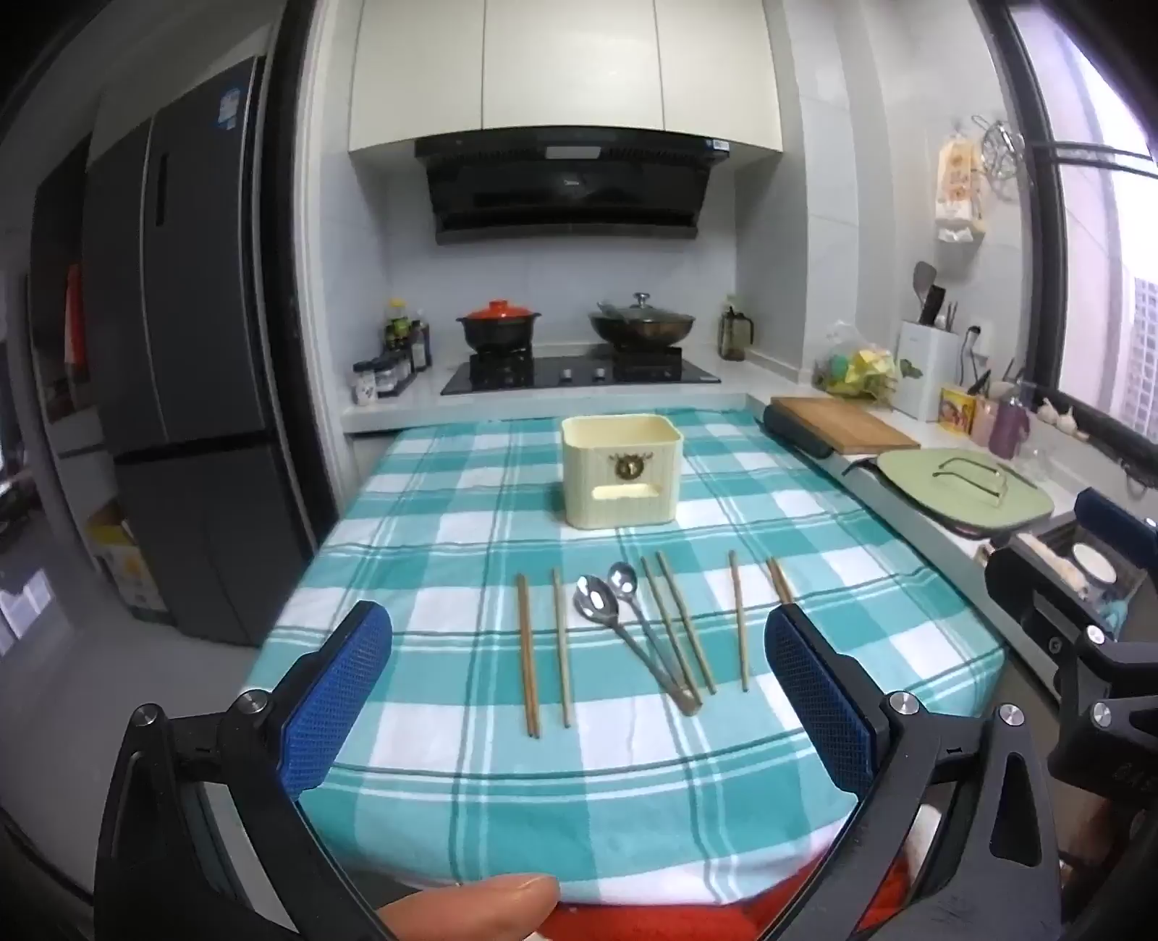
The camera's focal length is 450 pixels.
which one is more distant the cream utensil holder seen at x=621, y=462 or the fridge the fridge
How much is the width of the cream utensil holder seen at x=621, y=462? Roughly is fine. 16 cm
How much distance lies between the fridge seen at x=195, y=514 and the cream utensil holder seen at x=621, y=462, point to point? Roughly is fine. 130 cm
